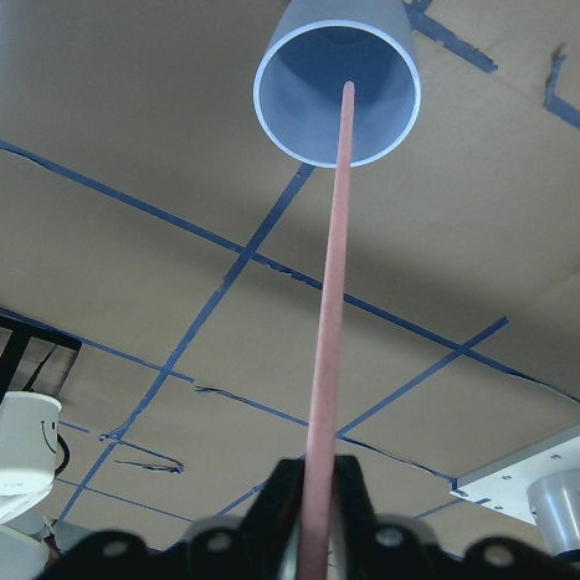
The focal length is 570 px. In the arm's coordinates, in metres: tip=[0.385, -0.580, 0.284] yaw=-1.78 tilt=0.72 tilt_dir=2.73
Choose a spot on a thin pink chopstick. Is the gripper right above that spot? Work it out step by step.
Thin pink chopstick: at (329, 294)
Going straight down, the gripper lands at: (358, 107)
Error right in the image ≈ -0.001 m
Error up in the image ≈ 0.020 m (measured in the arm's xy plane; from this camera angle, the point appears below the landing spot)
Image right, in the arm's axes = (cos(yaw), sin(yaw)) = (cos(-1.78), sin(-1.78)) = (-0.208, -0.978)
Image up, in the arm's axes = (-sin(yaw), cos(yaw)) = (0.978, -0.208)
Move = error right × image right + error up × image up = -0.001 × (-0.208, -0.978) + 0.020 × (0.978, -0.208) = (0.020, -0.003) m
Target = tip + move = (0.385, -0.580) + (0.020, -0.003) = (0.405, -0.583) m
Length of the move = √(0.020² + (-0.003)²) = 0.02022 m
Lined up (within 0.02 m)? 0.02022 ≥ 0.02, so no
